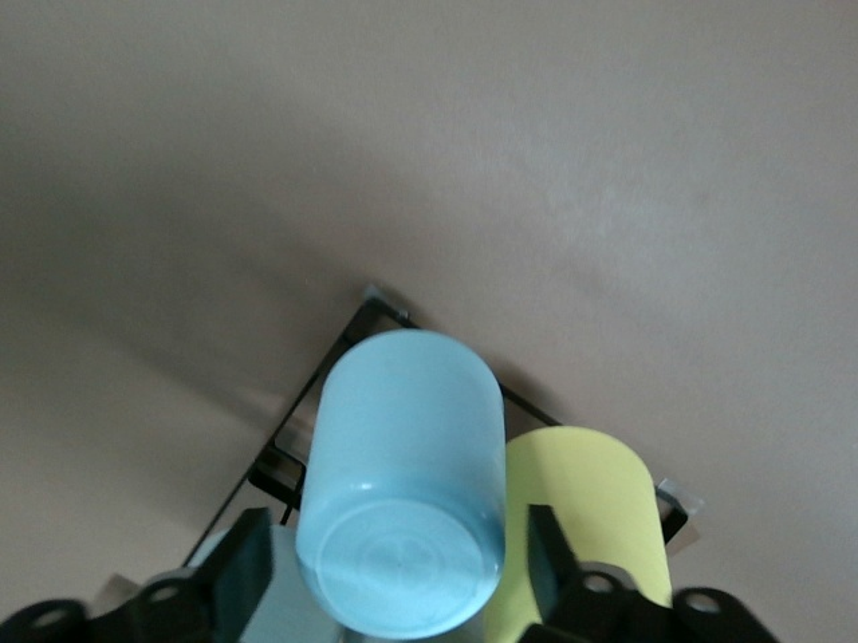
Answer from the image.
Q: Estimate the straight-line distance from the gripper tips to the light blue cup at (400,543).
A: 0.6 inches
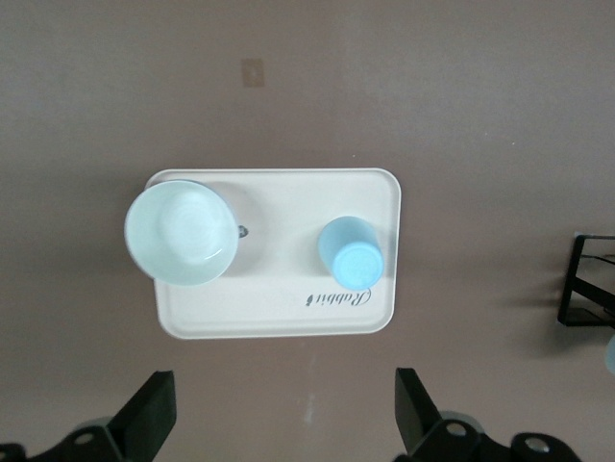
Q: Estimate the straight-line distance from the gripper tips to the light blue cup at (349,249).
A: 9.3 inches
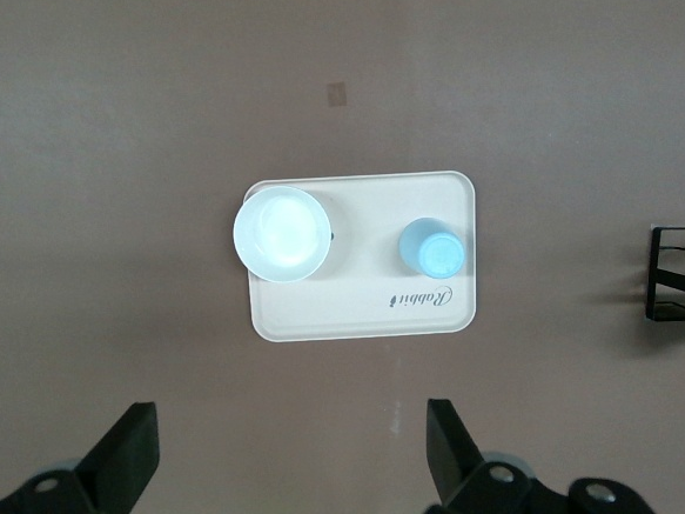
Q: Estimate the straight-line distance from the gripper tips to the light blue cup.
A: 15.3 inches
